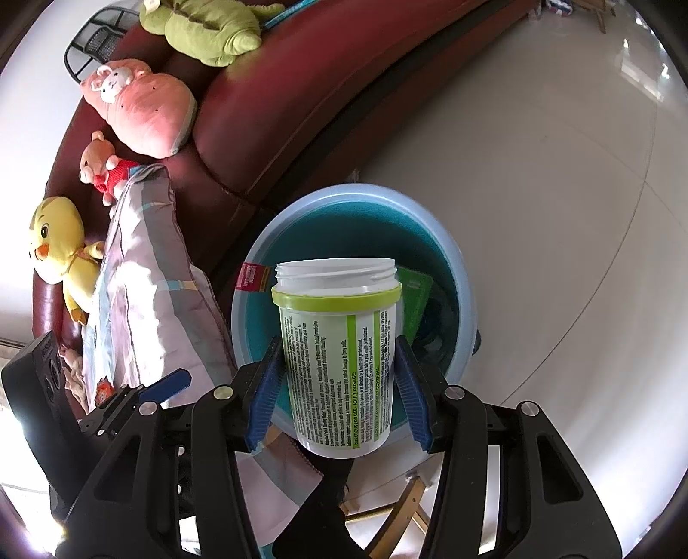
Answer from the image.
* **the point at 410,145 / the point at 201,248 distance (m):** 0.620
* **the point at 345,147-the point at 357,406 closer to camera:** point at 357,406
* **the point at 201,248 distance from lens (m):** 0.484
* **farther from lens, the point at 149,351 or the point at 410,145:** point at 410,145
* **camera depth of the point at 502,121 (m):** 0.555
